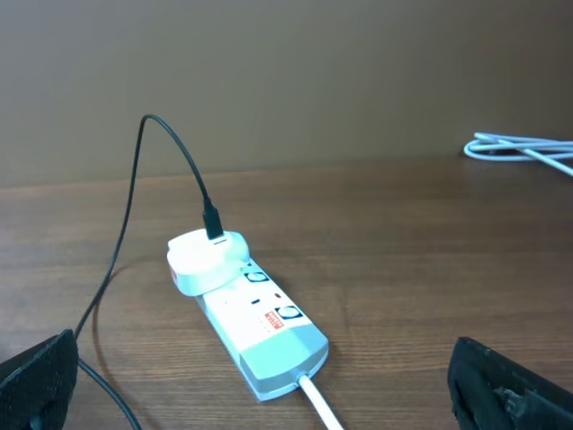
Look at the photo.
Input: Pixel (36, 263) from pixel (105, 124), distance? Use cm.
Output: 24.7 cm
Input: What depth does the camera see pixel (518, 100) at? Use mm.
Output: 593 mm
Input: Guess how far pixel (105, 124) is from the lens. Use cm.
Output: 57.8 cm
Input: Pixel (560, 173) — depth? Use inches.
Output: 21.9 in
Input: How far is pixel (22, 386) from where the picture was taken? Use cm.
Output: 7.1 cm
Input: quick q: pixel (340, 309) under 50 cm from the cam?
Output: Yes
